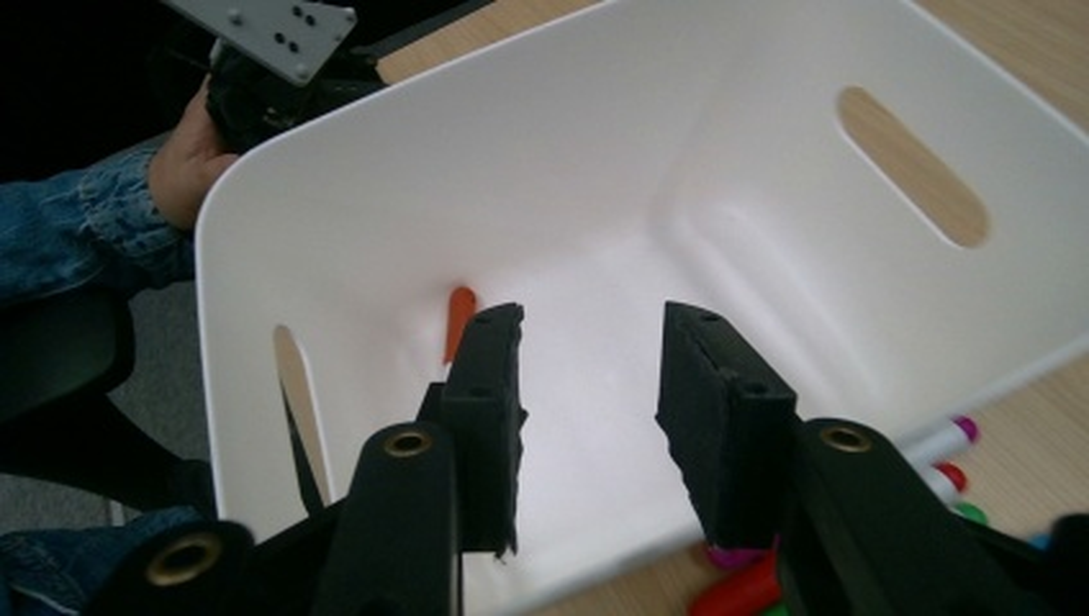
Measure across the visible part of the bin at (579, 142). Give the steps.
True span ≈ 25.8 cm
Edge pixels: (211, 451), (1046, 105)
Span in the image = √((1046 − 211)² + (451 − 105)²) = 904 px
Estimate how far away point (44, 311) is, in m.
0.36
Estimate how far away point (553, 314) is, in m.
0.31
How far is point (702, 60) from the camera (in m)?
0.24
